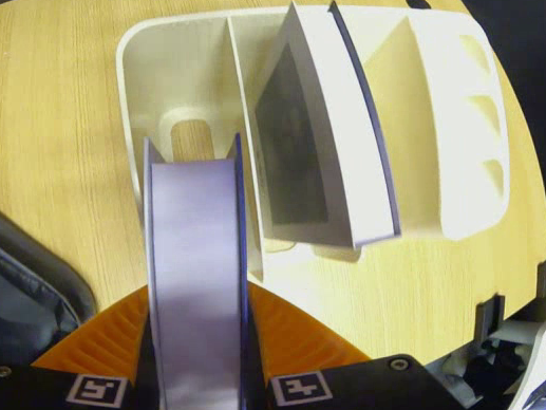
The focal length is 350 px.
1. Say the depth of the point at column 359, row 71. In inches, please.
around 6.8 in
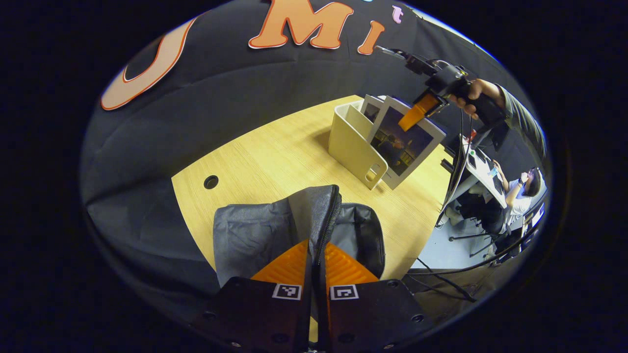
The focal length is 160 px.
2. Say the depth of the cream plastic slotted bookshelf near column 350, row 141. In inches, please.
around 17.4 in
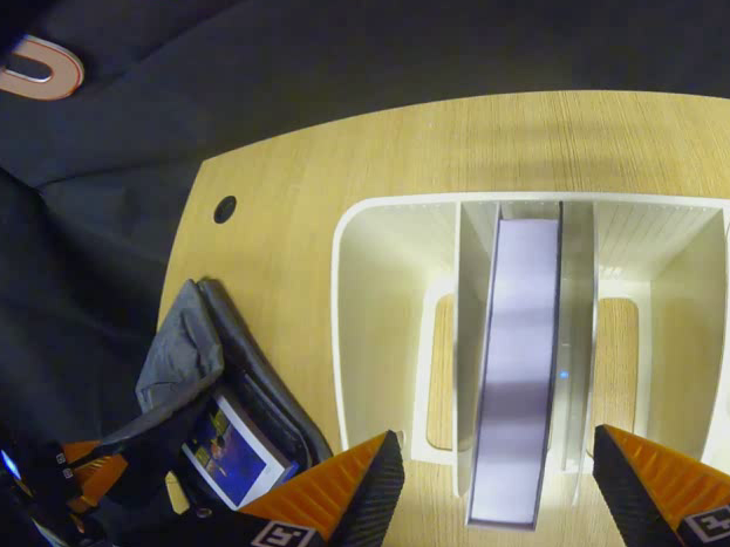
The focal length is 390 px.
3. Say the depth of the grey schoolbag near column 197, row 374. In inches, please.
around 17.9 in
